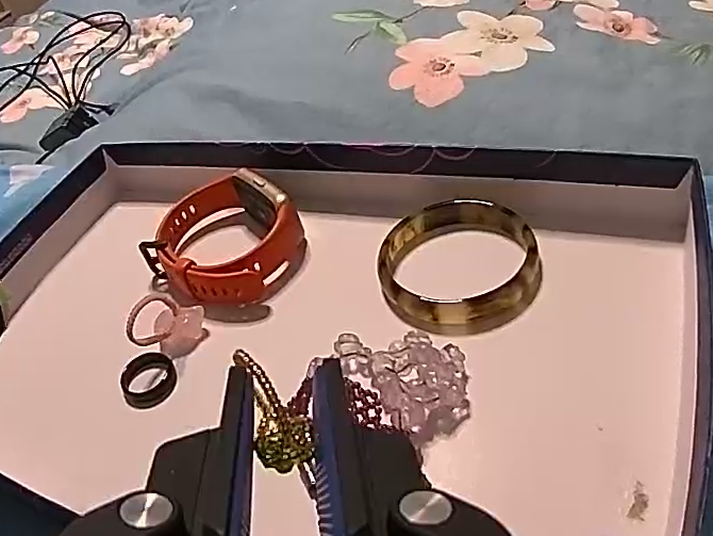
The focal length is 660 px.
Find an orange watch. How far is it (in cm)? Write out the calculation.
Location: (248, 278)
Edge pixels: (183, 293), (277, 188)
Size in pixels = √((277 - 183)² + (293 - 188)²) = 141 px
Physical size ≈ 6.0 cm
Distance from the camera = focal length × physical size / size in pixels = 660 × 6.0 / 141 = 28.1 cm
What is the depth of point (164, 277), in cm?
29.4
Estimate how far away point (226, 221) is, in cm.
31.7
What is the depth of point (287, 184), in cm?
30.7
